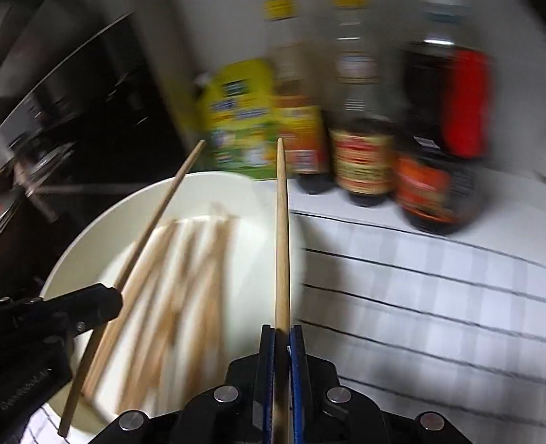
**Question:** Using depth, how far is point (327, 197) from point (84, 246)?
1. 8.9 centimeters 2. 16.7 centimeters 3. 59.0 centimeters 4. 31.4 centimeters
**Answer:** 4. 31.4 centimeters

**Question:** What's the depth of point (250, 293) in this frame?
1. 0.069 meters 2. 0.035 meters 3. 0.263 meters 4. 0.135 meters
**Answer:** 3. 0.263 meters

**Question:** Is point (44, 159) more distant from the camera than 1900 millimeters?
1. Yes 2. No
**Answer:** 2. No

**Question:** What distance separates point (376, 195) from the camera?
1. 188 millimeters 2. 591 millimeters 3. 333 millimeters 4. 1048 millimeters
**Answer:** 3. 333 millimeters

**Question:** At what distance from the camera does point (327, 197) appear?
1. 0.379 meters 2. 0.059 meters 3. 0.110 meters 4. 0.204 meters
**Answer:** 1. 0.379 meters

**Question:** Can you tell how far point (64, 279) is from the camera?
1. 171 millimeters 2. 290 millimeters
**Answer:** 2. 290 millimeters

